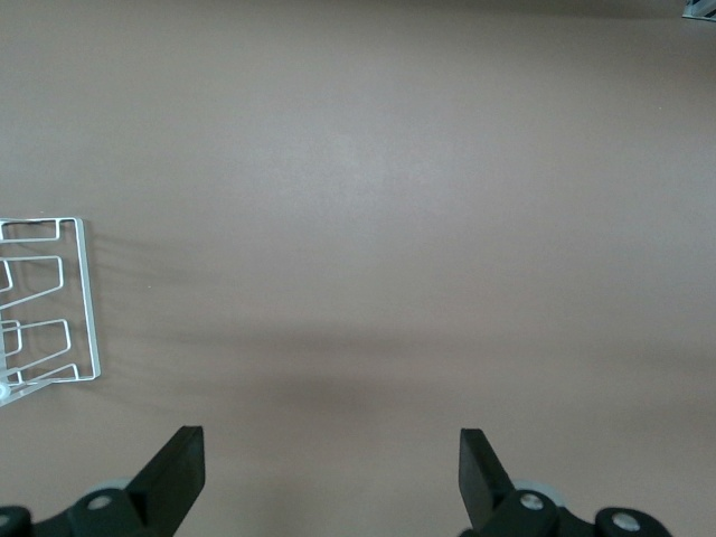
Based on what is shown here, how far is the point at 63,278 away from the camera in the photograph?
0.600 metres

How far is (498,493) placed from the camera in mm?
113

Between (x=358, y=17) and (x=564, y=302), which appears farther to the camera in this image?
(x=564, y=302)

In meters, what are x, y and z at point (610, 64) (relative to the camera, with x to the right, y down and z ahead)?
(0.341, -0.286, 0.589)

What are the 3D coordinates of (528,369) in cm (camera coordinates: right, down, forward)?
(24.4, 14.1, 63.1)

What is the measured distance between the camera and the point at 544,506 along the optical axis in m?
0.101

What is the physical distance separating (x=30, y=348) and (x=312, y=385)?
402 mm

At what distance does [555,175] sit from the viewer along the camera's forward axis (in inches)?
23.75

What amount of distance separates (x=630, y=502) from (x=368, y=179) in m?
0.627

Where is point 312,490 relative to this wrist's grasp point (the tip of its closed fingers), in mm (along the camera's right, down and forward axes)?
(-63, 262, 479)

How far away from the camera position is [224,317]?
2.013ft

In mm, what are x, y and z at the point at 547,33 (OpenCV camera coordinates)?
(252, -326, 583)

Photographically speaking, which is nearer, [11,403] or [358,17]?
[358,17]

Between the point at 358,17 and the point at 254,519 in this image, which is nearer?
the point at 358,17

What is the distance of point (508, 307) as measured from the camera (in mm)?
621

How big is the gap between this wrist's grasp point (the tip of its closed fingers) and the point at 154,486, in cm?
6.7

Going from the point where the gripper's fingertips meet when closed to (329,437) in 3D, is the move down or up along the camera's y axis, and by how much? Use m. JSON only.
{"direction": "down", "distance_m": 0.180}

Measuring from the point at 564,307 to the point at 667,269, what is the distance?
15.9 cm

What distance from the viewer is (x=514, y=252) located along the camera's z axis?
2.012 feet

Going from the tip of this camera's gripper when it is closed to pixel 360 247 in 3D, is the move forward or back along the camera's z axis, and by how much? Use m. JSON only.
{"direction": "forward", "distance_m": 0.444}

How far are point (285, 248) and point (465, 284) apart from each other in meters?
0.259

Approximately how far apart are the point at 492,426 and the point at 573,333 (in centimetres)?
18.0

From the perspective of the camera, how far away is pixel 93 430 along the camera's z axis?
0.626m

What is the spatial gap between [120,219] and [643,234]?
0.738 meters

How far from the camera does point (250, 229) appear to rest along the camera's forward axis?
1.975ft
